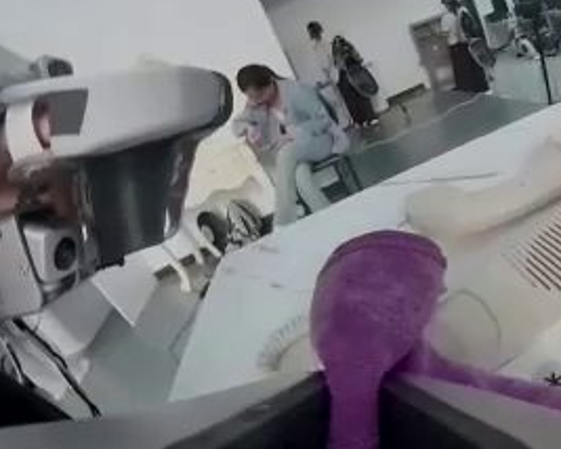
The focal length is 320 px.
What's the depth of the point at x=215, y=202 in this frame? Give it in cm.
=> 251.1 cm
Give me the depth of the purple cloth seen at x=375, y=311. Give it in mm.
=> 92 mm
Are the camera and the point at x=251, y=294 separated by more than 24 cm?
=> yes
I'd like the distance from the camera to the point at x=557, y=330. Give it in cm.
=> 9.0 cm
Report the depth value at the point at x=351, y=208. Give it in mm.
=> 389 mm
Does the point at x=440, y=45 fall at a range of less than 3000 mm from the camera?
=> no
